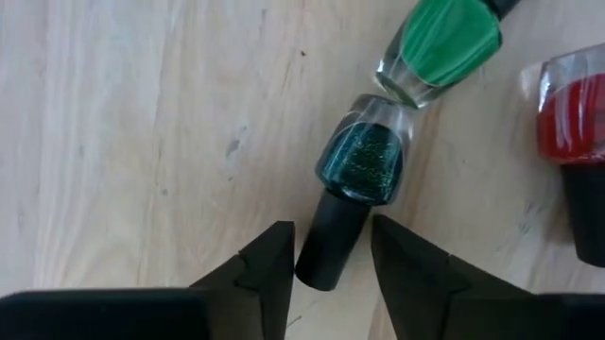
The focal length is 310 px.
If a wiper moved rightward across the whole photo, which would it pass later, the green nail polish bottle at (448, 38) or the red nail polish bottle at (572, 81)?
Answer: the red nail polish bottle
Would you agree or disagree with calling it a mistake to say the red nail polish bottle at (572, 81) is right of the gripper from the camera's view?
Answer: disagree
